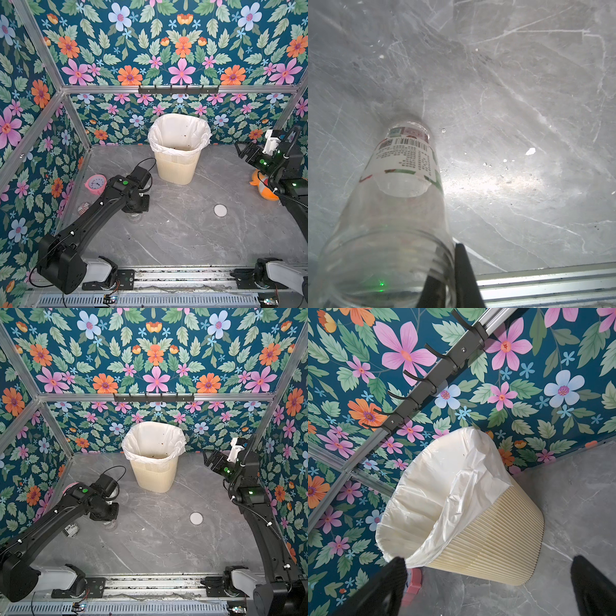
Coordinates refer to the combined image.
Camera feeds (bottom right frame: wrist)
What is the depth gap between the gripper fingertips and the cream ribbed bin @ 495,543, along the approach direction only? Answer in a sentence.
The fingertips would draw level with the cream ribbed bin @ 495,543 after a forward move of 0.168 m.
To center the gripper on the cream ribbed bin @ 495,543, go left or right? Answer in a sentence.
From the hand's current position, the cream ribbed bin @ 495,543 is to the right.
